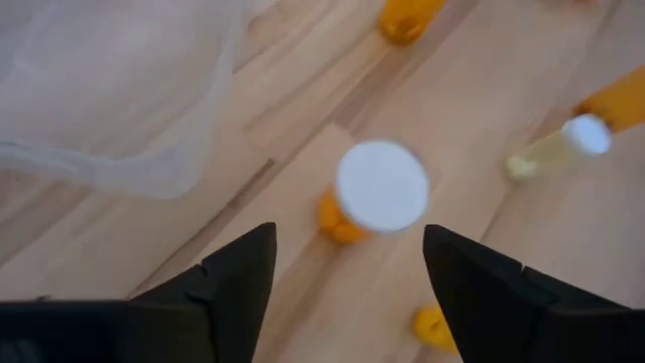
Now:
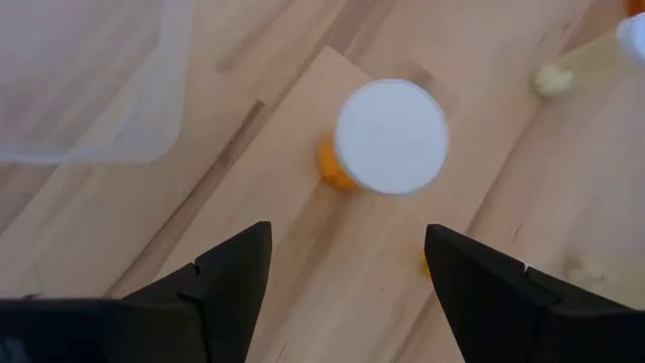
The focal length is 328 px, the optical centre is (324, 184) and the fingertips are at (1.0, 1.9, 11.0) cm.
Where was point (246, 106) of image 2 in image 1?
[259, 162]
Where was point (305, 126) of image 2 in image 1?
[308, 184]
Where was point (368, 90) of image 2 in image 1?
[364, 146]
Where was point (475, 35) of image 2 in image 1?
[455, 126]
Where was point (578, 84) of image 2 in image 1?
[542, 171]
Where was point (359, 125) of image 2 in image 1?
[356, 172]
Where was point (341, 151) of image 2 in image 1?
[341, 195]
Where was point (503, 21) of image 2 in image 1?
[478, 118]
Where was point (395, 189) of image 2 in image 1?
[387, 224]
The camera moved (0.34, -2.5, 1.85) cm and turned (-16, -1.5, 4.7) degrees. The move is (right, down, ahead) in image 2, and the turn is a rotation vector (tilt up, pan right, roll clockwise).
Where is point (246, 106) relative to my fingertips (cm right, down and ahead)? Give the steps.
Same point in image 1: (259, 162)
Lens distortion: small
Corrected for the turn = (259, 162) rotated by (16, 1.5, -4.7) degrees = (259, 72)
Parallax in y = 72 - 106 = -34 px
Pixels from centre = 72 - 184 = -112 px
Depth = (focal length · move down - pixels from centre · move ahead) / parallax = (328 · (-2.5) - (-112) · 1.85) / (-34) = (-820 - (-207.2)) / (-34) = -612.8 / (-34) = 18.0 cm
Right of the camera = (x - centre x) · depth / focal length = (246 - 324) · 18.0 / 328 = -4.3 cm
Down from the camera = (y - centre y) · depth / focal length = (106 - 184) · 18.0 / 328 = -4.3 cm
Offset = (right, down, depth) - fingertips = (-4.3, -4.3, 18.0) - (1.0, 1.9, 11.0) = (-5.3, -6.2, 7.0) cm
Would the fingertips close on that exact spot? no
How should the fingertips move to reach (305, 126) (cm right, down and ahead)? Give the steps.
Same point in image 1: (308, 184)
Lens distortion: small
Corrected for the turn = (308, 184) rotated by (16, 1.5, -4.7) degrees = (312, 91)
Parallax in y = 91 - 126 = -35 px
Pixels from centre = 91 - 184 = -93 px
Depth = (focal length · move down - pixels from centre · move ahead) / parallax = (328 · (-2.5) - (-93) · 1.85) / (-35) = (-820 - (-172.05)) / (-35) = -647.95 / (-35) = 18.5 cm
Right of the camera = (x - centre x) · depth / focal length = (305 - 324) · 18.5 / 328 = -1.1 cm
Down from the camera = (y - centre y) · depth / focal length = (126 - 184) · 18.5 / 328 = -3.3 cm
Offset = (right, down, depth) - fingertips = (-1.1, -3.3, 18.5) - (1.0, 1.9, 11.0) = (-2.1, -5.2, 7.5) cm
Would the fingertips close on that exact spot? no
